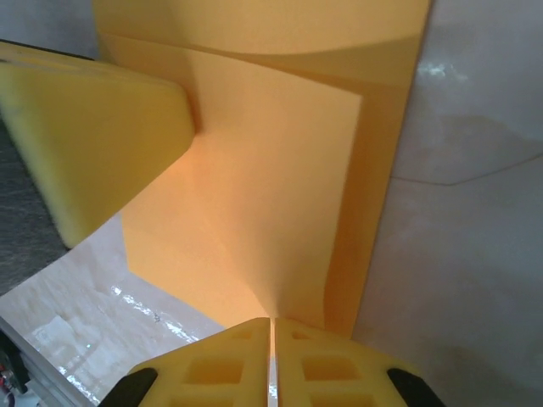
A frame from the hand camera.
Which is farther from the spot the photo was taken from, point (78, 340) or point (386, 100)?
point (78, 340)

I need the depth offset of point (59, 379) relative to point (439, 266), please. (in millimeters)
~217 millimeters

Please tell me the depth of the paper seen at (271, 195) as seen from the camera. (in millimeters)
~87 millimeters

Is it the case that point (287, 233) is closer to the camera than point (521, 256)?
no

